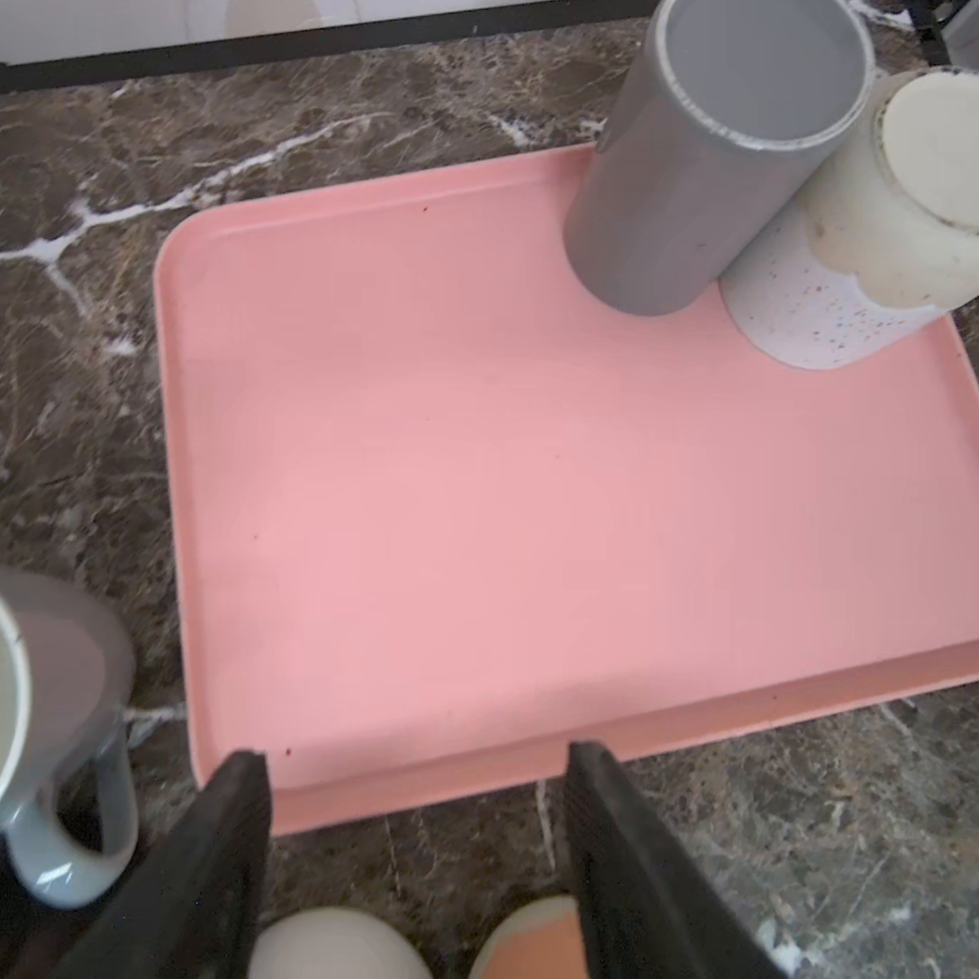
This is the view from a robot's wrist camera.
Question: If a gripper meant to grasp the leftmost of the grey cup at <705, 178> or the speckled cup at <911, 207> in the image slipped onto the other one, which did it end up grasping?
Answer: the speckled cup

Question: To separate the grey cup at <705, 178> from the speckled cup at <911, 207> by inserting the gripper between them, on which side of the grey cup at <705, 178> does it enter in the image, right or left?
Answer: right

